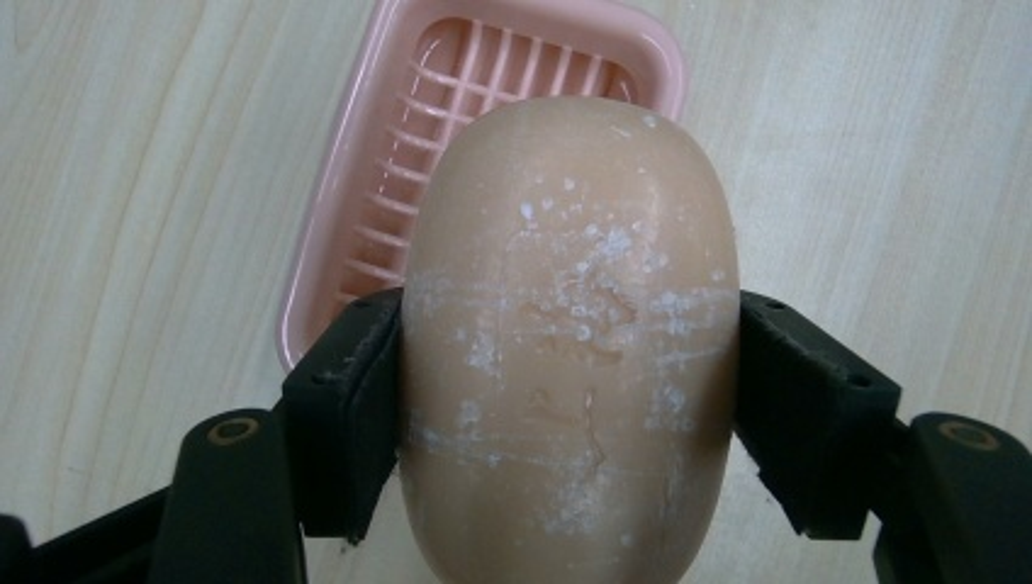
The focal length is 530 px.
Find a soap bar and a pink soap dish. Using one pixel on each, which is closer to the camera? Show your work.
Soap bar: at (570, 305), depth ≈ 7.3 cm
Pink soap dish: at (461, 57), depth ≈ 15.3 cm
Compare the depths: 7.3 < 15.3
Closer to the camera: soap bar
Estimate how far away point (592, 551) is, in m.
0.07
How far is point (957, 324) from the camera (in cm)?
16.4
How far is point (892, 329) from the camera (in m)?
0.17
